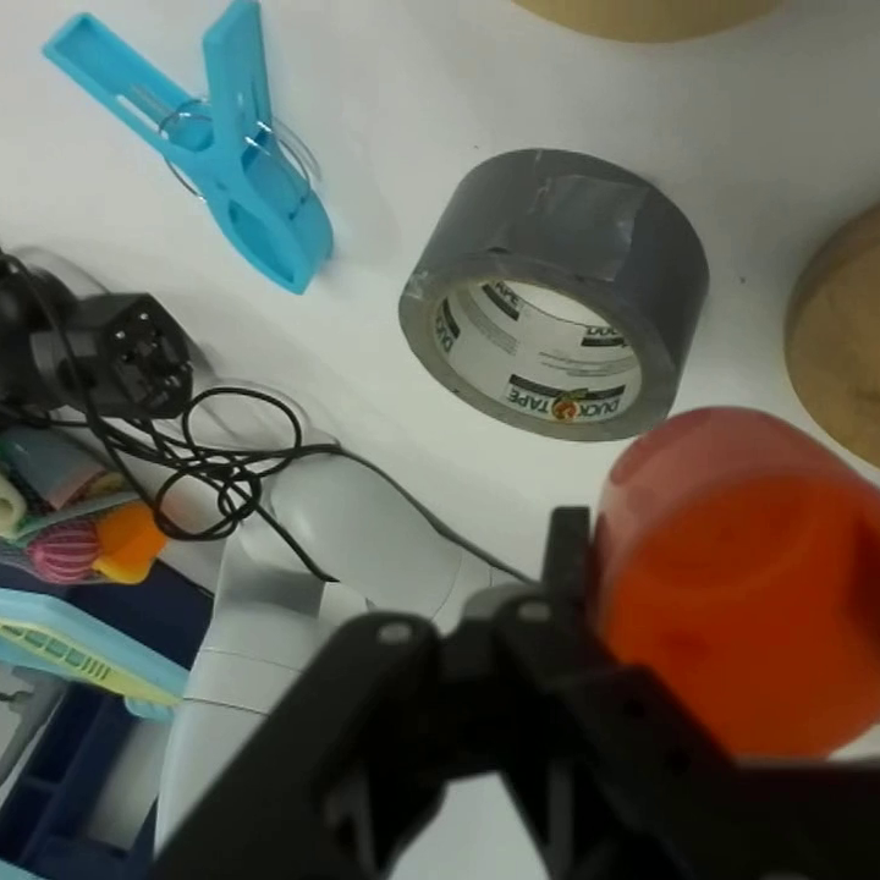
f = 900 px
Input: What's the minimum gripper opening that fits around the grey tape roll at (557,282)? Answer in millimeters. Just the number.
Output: 91
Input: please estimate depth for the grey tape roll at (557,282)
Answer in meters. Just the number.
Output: 0.271
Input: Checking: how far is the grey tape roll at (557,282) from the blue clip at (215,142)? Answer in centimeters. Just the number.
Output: 13.5
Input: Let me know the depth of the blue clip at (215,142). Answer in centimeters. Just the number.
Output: 30.8
